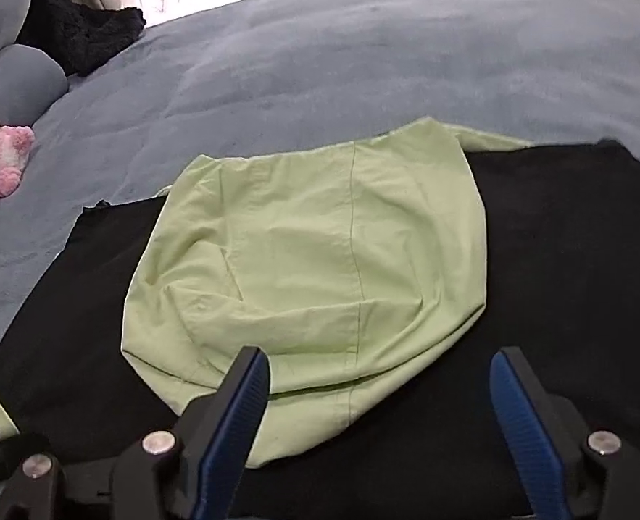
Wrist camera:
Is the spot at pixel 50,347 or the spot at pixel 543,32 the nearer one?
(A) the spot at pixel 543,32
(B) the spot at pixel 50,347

(B)

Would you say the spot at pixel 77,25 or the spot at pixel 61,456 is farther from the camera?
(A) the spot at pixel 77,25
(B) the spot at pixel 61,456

(A)

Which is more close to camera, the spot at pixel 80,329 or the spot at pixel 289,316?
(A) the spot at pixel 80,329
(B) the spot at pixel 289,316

(B)

